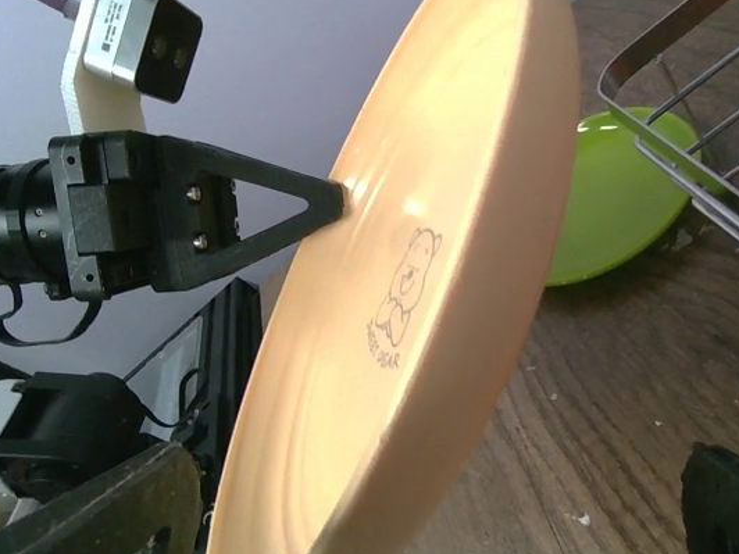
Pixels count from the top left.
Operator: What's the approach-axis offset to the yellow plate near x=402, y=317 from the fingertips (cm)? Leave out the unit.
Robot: 6.9
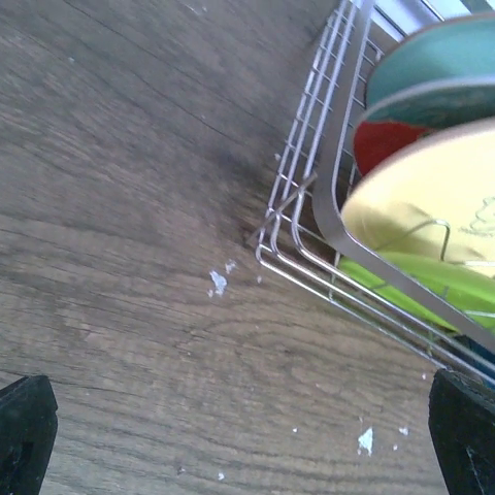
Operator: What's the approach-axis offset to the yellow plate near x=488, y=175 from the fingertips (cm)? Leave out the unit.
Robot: 15.0
